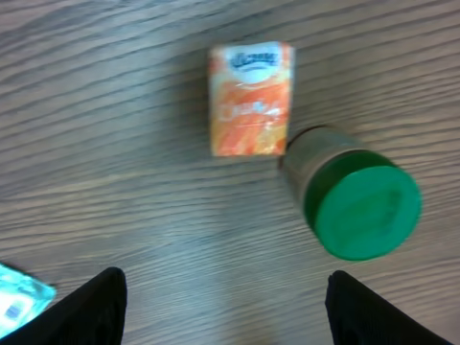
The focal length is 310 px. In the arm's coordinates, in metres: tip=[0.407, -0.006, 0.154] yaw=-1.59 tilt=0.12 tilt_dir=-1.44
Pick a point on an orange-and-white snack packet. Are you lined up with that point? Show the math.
Orange-and-white snack packet: at (252, 68)
Spot straight below the gripper: (206, 134)
Error right in the image ~ 0.029 m
Error up in the image ~ 0.052 m
Image right, in the arm's axes = (cos(yaw), sin(yaw)) = (cos(-1.59), sin(-1.59)) = (-0.019, -1.000)
Image up, in the arm's axes = (-sin(yaw), cos(yaw)) = (1.000, -0.019)
Move = error right * image right + error up * image up = 0.029 * (-0.019, -1.000) + 0.052 * (1.000, -0.019) = (0.051, -0.030) m
Target = tip + move = (0.407, -0.006) + (0.051, -0.030) = (0.458, -0.036) m
Length of the move = sqrt(0.051**2 + (-0.030)**2) = 0.059 m
Lined up (within 0.02 m)? 0.059 >= 0.02, so no
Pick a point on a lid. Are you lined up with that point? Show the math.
Lid: at (367, 217)
Spot straight below the gripper: (206, 134)
Error right in the image ~ 0.090 m
Error up in the image ~ -0.026 m
Image right, in the arm's axes = (cos(yaw), sin(yaw)) = (cos(-1.59), sin(-1.59)) = (-0.019, -1.000)
Image up, in the arm's axes = (-sin(yaw), cos(yaw)) = (1.000, -0.019)
Move = error right * image right + error up * image up = 0.090 * (-0.019, -1.000) + (-0.026) * (1.000, -0.019) = (-0.028, -0.090) m
Target = tip + move = (0.407, -0.006) + (-0.028, -0.090) = (0.379, -0.096) m
Length of the move = sqrt((-0.028)**2 + (-0.090)**2) = 0.094 m
Lined up (within 0.02 m)? 0.094 >= 0.02, so no
